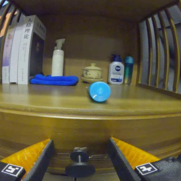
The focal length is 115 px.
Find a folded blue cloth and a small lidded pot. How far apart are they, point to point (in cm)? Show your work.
Folded blue cloth: at (54, 79), depth ≈ 34.1 cm
Small lidded pot: at (93, 72), depth ≈ 39.8 cm
Offset in the image plane ≈ 12.9 cm
Depth offset = 39.8 - 34.1 = 5.7 cm
Straight-line distance = √(offset in the image plane² + depth offset²) = √(12.9² + 5.7²) = 14.1 cm
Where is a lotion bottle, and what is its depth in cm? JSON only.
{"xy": [116, 70], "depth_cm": 43.2}
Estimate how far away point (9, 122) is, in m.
0.13
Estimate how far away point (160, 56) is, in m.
0.31
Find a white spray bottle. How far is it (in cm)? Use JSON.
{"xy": [58, 58], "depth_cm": 39.7}
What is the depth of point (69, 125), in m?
0.13
